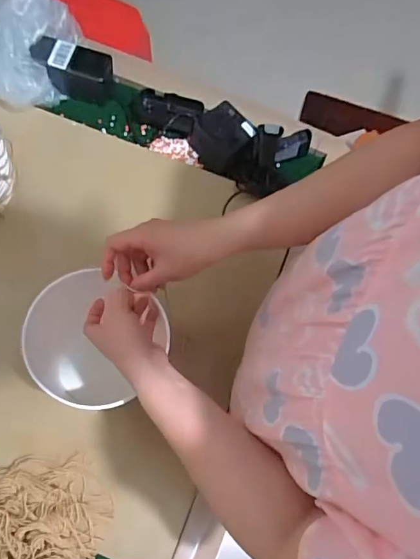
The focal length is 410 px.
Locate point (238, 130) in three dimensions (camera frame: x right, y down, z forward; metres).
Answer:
(0.034, -0.210, 0.732)

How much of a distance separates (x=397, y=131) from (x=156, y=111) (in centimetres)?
43.3

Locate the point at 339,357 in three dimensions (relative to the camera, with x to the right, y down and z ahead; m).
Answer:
(0.087, 0.059, 0.296)

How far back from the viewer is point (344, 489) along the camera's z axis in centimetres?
24.2

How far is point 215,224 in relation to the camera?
436mm

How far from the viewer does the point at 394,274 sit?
294mm

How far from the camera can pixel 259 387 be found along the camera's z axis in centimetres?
38.0

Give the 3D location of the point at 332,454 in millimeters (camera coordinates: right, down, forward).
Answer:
(78, 114, 255)

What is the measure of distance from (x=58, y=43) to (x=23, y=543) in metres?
0.75

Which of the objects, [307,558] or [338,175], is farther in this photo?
[338,175]

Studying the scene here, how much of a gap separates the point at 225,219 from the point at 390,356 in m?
0.23

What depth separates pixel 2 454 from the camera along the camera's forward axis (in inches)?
18.93

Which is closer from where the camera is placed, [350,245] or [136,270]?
[350,245]

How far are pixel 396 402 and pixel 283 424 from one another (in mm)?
94

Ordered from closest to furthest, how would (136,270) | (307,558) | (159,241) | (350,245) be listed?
1. (307,558)
2. (350,245)
3. (159,241)
4. (136,270)

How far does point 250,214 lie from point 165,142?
1.206 feet

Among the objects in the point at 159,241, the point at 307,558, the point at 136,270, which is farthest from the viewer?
the point at 136,270

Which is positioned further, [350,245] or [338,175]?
[338,175]

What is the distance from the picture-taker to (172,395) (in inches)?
14.85

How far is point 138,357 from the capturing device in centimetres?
38.4

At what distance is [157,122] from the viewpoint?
77.3cm

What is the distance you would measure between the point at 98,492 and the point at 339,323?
38.1cm

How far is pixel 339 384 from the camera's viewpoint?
0.915 feet
